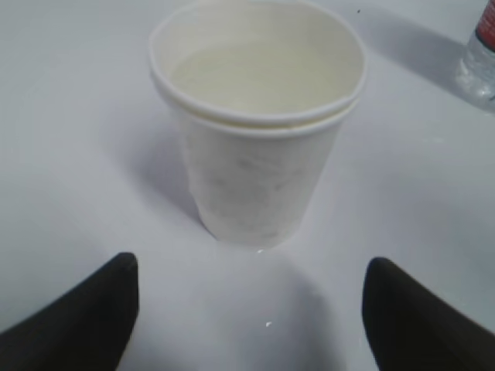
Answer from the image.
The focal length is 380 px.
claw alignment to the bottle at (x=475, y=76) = Right: 139 millimeters; up: 43 millimeters.
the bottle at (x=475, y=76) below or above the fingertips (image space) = Above.
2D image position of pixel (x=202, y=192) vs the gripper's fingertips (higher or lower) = Higher.
